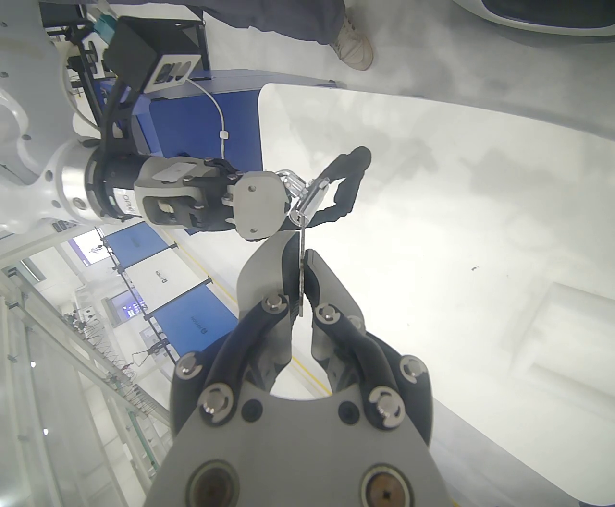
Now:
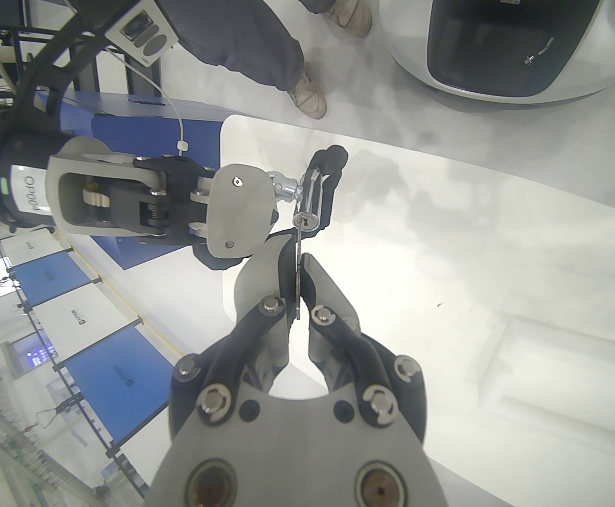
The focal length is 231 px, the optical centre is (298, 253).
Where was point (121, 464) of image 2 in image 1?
hidden
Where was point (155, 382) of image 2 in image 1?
[224, 332]
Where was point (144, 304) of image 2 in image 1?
[212, 266]
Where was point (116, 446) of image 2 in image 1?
hidden
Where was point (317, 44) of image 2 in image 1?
out of view
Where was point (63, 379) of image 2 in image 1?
[152, 327]
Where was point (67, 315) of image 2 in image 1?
[153, 275]
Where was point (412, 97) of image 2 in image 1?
[472, 33]
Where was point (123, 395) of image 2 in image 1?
[199, 341]
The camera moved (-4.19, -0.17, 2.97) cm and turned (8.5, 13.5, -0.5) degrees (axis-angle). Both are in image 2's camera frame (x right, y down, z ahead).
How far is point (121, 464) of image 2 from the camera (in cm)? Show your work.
Same point in image 1: hidden, so can't triangulate
Estimated depth ≈ 220.1 cm
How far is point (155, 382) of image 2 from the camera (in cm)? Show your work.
Same point in image 1: (224, 332)
Lens distortion: small
Without the rotation = (224, 332) rotated by (-8.5, -13.5, 0.5) degrees = (148, 384)
Shift in x = 148 − 155 = -7 px, too small to triangulate
Estimated depth ≈ 282.8 cm
